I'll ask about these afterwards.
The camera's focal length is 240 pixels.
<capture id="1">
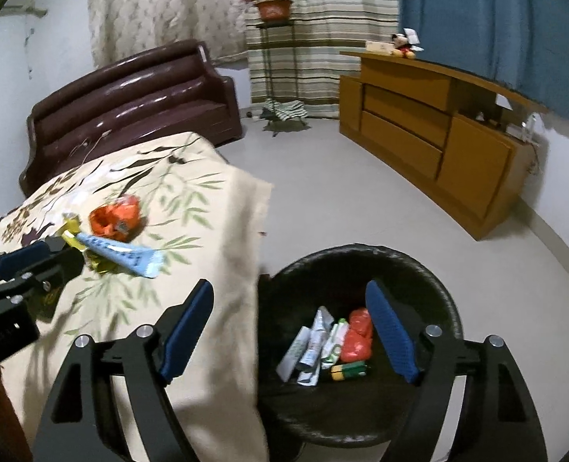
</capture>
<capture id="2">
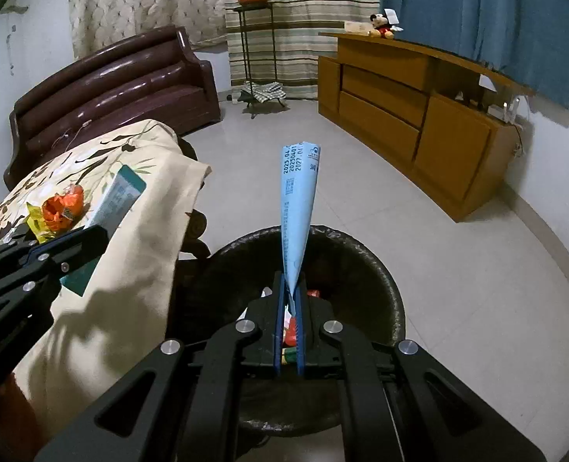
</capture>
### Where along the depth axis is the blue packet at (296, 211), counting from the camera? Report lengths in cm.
about 11.3 centimetres

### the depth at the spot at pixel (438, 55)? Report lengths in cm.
about 58.7 centimetres

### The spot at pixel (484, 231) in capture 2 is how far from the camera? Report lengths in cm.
about 85.3 centimetres

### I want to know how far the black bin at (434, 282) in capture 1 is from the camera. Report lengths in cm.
about 24.4 centimetres

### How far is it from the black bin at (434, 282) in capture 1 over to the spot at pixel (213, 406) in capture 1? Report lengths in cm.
about 26.3 centimetres

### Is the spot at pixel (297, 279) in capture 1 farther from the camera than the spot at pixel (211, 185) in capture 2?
no

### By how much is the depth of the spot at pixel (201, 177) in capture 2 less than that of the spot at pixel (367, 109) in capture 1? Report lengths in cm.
107.1 centimetres

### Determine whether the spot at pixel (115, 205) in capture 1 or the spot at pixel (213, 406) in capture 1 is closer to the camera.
the spot at pixel (213, 406) in capture 1

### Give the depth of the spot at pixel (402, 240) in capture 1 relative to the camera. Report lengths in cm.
about 93.7 centimetres

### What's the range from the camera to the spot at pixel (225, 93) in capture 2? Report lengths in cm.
about 213.1 centimetres

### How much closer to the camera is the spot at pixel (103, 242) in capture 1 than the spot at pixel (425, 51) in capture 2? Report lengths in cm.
46.5 centimetres

